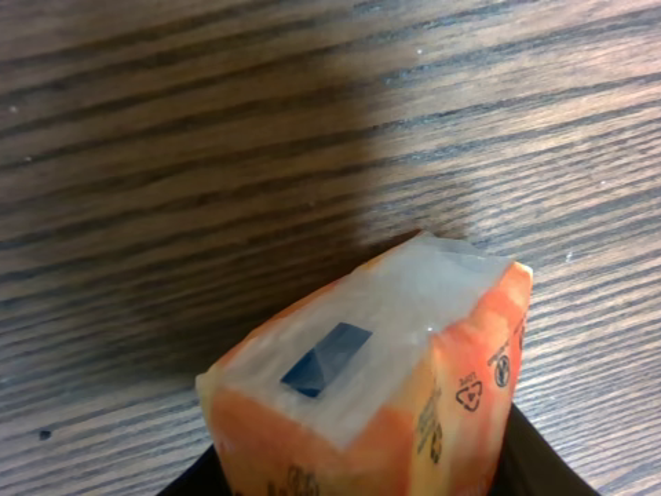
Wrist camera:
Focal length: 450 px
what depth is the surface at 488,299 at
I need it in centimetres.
That's 7.6cm.
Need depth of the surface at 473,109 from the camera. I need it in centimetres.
About 7.7cm.
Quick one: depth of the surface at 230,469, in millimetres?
About 69mm from the camera.
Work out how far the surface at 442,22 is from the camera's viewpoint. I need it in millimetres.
It's 71mm away.
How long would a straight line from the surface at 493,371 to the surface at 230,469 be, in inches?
They're about 1.7in apart.
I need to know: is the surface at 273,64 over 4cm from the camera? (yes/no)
Yes.
